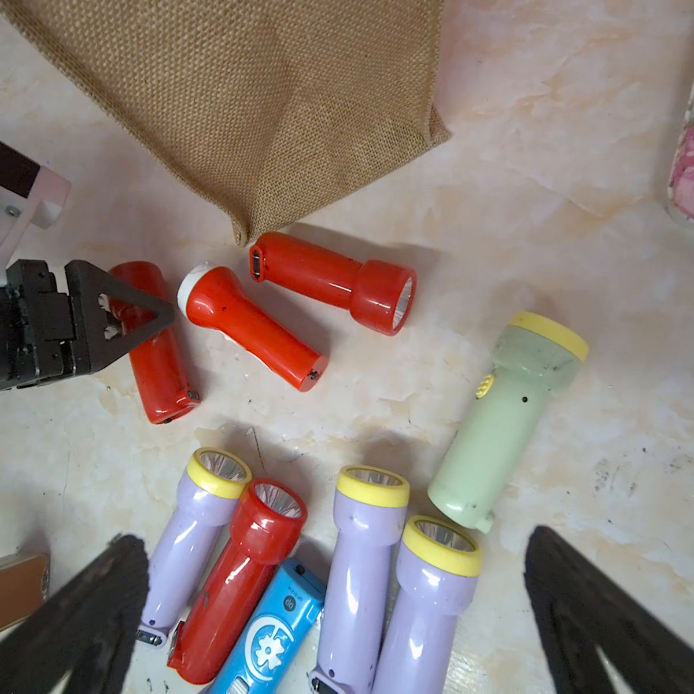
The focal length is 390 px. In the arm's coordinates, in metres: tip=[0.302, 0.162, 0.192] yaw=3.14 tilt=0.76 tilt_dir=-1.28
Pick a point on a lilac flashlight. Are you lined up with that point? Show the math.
Lilac flashlight: at (371, 499)
Spot straight below the gripper: (405, 489)
Gap right in the picture ~ -0.020 m
Gap up in the picture ~ -0.004 m
Picture right, in the arm's axes = (cos(yaw), sin(yaw)) = (cos(3.14), sin(3.14)) = (-1.000, 0.002)
Picture up, in the arm's axes = (-sin(yaw), cos(yaw)) = (-0.002, -1.000)
Move = gap right * picture right + gap up * picture up = -0.020 * (-1.000, 0.002) + (-0.004) * (-0.002, -1.000) = (0.020, 0.004) m
Target = tip + move = (0.302, 0.162) + (0.020, 0.004) = (0.322, 0.166) m
Length of the move = sqrt(0.020**2 + 0.004**2) = 0.02040 m
Lined up (within 0.02 m)? 0.02040 >= 0.02, so no
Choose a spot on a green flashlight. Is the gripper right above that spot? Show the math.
Green flashlight: at (541, 353)
Spot straight below the gripper: (405, 489)
Gap right in the picture ~ 0.081 m
Gap up in the picture ~ 0.072 m
Picture right, in the arm's axes = (cos(yaw), sin(yaw)) = (cos(3.14), sin(3.14)) = (-1.000, 0.002)
Picture up, in the arm's axes = (-sin(yaw), cos(yaw)) = (-0.002, -1.000)
Move = gap right * picture right + gap up * picture up = 0.081 * (-1.000, 0.002) + 0.072 * (-0.002, -1.000) = (-0.081, -0.072) m
Target = tip + move = (0.302, 0.162) + (-0.081, -0.072) = (0.221, 0.090) m
Length of the move = sqrt((-0.081)**2 + (-0.072)**2) = 0.108 m
Lined up (within 0.02 m)? 0.108 >= 0.02, so no
